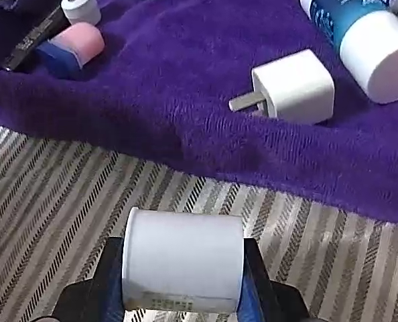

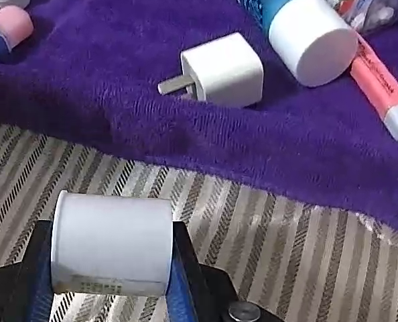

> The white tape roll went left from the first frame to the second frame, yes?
yes
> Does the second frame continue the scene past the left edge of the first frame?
no
